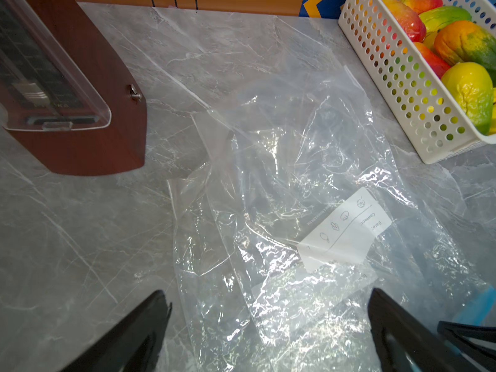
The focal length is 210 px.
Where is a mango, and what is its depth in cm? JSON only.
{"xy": [466, 80], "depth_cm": 29.1}
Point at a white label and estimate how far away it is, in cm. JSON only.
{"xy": [340, 241], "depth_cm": 25.5}
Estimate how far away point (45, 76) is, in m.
0.149
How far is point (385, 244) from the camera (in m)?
0.263
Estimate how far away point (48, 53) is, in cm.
13.9
